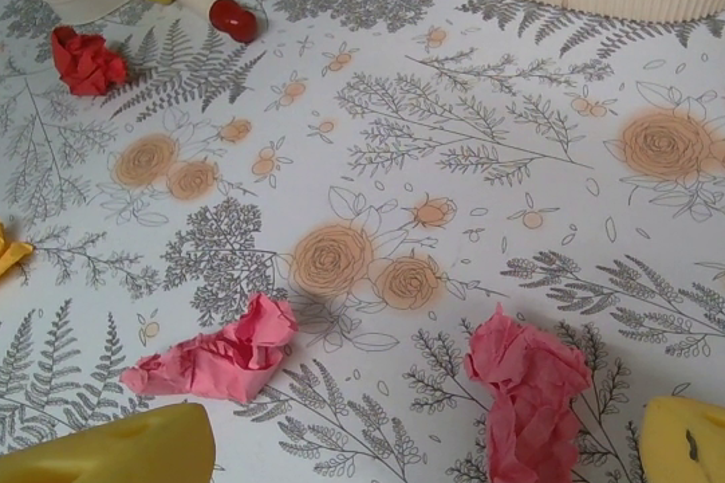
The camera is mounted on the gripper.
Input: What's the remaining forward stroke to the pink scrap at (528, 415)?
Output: 67 mm.
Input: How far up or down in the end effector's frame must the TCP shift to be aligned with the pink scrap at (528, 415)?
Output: Down 64 mm.
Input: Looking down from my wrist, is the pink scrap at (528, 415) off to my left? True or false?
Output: False.
